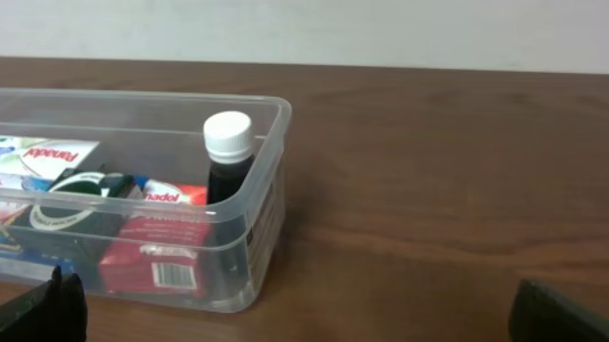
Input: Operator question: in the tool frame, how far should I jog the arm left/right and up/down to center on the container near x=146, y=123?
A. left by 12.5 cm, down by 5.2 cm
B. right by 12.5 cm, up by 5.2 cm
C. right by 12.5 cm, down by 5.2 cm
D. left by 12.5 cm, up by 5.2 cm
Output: A. left by 12.5 cm, down by 5.2 cm
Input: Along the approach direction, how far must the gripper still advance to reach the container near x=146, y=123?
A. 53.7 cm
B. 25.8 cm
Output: B. 25.8 cm
